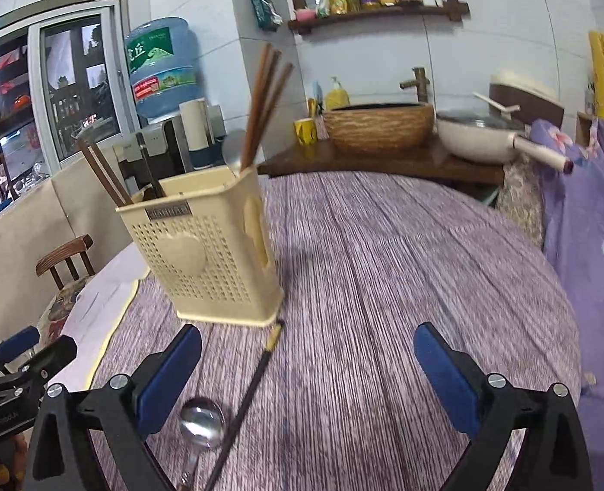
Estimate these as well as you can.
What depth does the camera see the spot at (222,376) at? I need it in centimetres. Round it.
22 centimetres
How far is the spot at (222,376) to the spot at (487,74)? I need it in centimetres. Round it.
122 centimetres
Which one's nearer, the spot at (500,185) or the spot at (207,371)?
the spot at (207,371)
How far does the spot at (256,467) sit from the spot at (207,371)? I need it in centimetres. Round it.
11 centimetres
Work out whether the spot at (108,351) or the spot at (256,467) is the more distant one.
the spot at (108,351)
